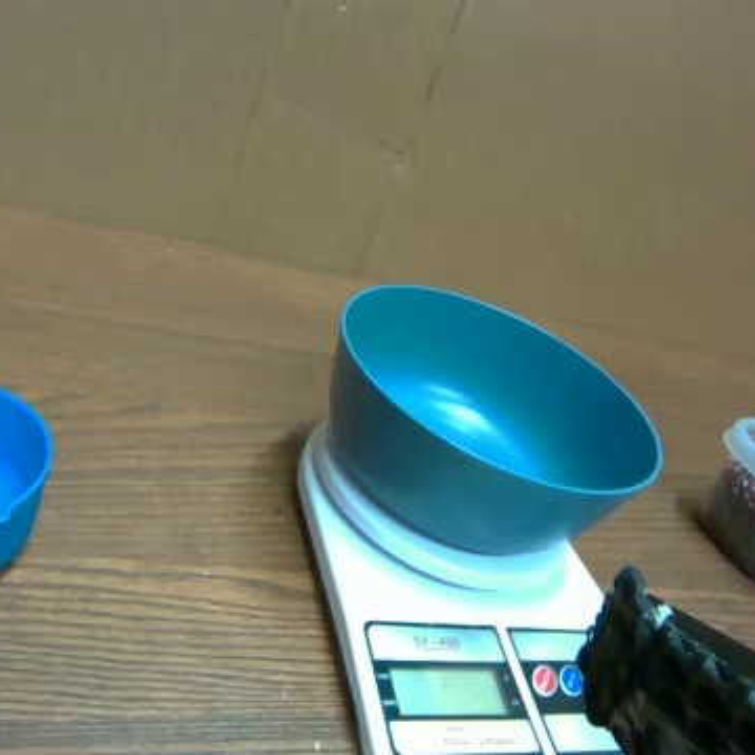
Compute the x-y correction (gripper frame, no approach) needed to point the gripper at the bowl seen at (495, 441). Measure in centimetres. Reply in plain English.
The alignment correction needed for the bowl seen at (495, 441) in the gripper's frame is 12.9 cm to the right and 14.1 cm down.
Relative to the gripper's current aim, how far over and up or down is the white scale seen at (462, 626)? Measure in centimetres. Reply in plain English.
Move the gripper 8.1 cm to the right and 16.0 cm down.
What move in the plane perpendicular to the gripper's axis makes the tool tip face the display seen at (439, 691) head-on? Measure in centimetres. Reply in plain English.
Move the gripper 6.5 cm to the right and 16.3 cm down.
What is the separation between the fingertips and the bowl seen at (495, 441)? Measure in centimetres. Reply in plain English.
I'd put it at 33.9 cm.
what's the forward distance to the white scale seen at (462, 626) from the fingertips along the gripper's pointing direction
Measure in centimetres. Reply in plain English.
Approximately 15.3 cm.
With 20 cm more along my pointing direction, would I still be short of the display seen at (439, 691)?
no
